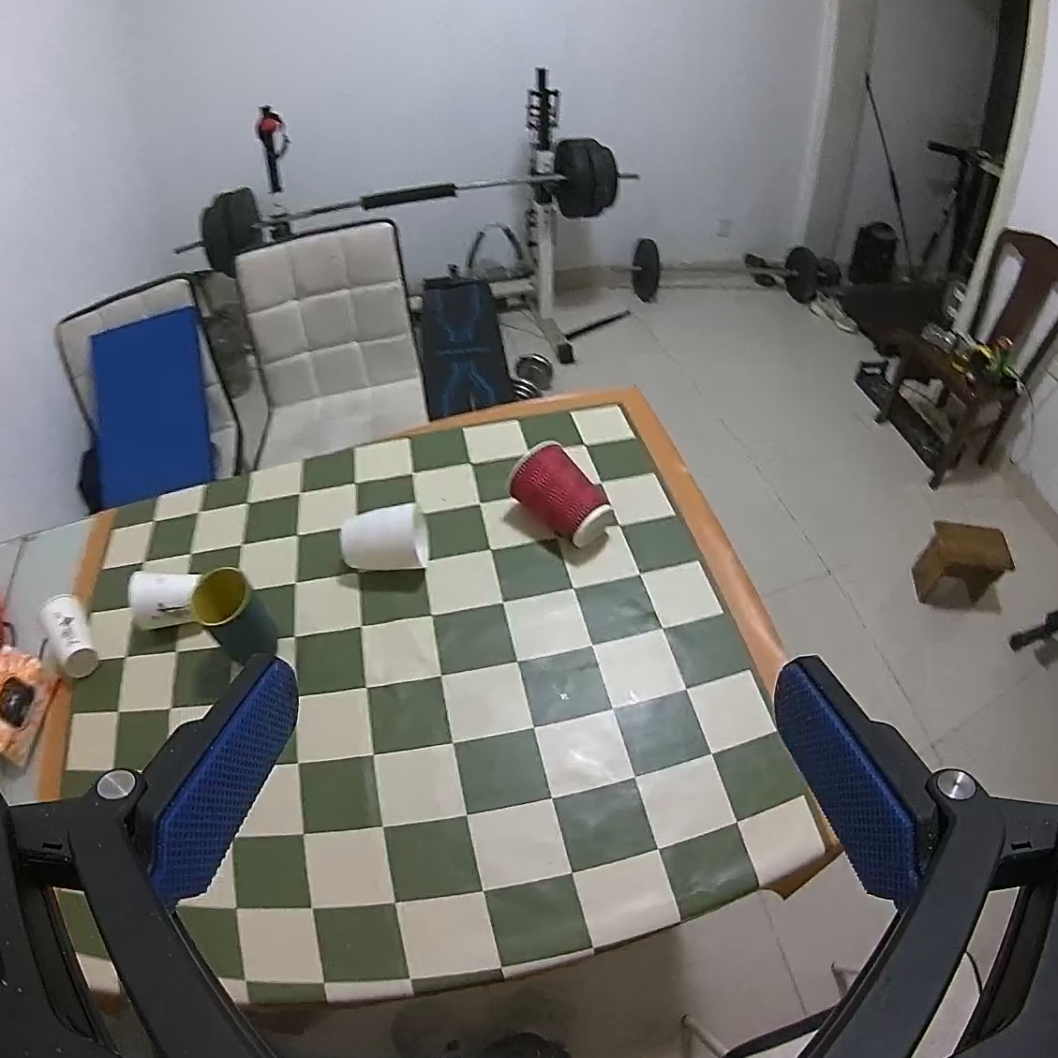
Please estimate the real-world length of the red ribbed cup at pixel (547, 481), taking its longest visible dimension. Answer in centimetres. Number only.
12.0
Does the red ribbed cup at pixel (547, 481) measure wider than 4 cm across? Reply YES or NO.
YES
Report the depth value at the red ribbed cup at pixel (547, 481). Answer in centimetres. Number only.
64.3
